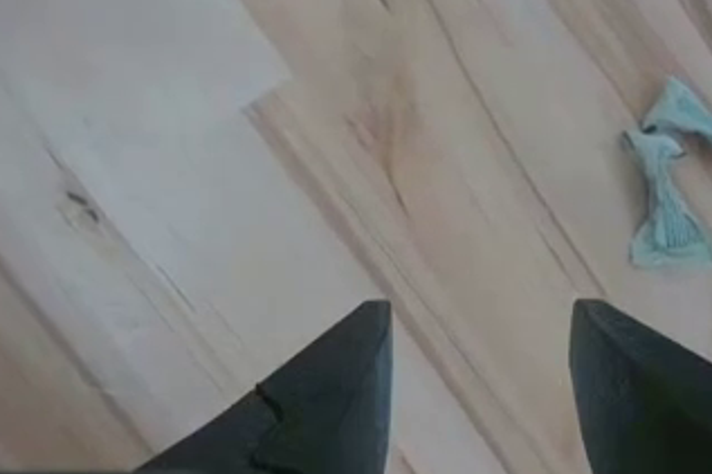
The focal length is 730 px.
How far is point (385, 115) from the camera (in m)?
0.239
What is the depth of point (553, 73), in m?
0.276
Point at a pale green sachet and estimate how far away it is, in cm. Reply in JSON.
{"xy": [672, 241], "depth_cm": 27.7}
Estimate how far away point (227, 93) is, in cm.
21.6
